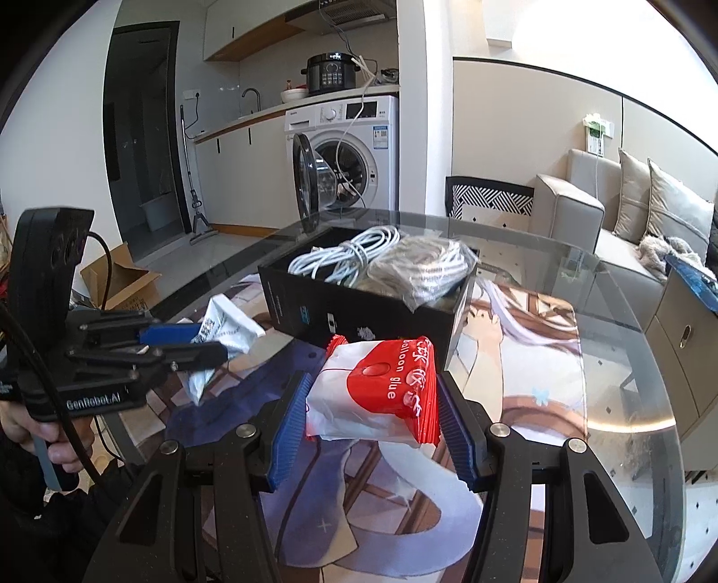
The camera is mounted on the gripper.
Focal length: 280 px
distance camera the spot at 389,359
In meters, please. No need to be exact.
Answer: 0.12
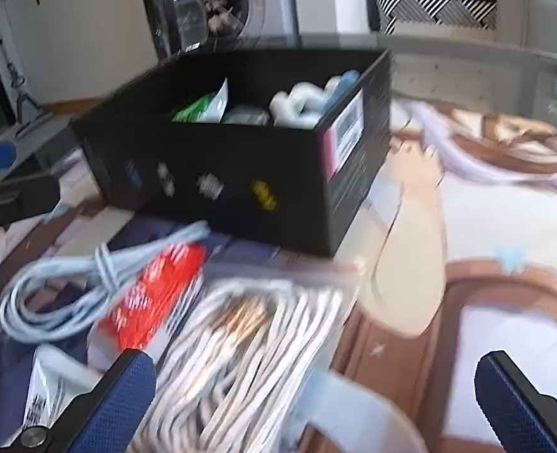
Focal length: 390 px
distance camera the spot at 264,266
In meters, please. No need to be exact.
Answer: 0.20
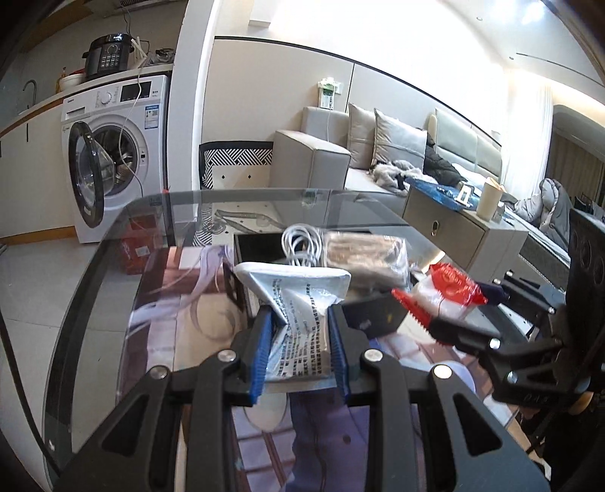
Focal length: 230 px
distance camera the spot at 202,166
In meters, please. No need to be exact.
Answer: 1.39
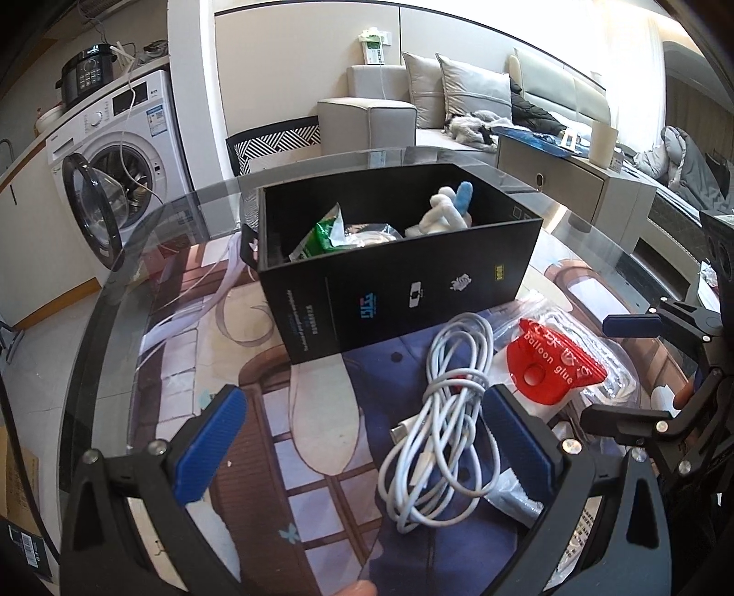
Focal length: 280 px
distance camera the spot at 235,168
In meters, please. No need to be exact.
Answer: 1.30
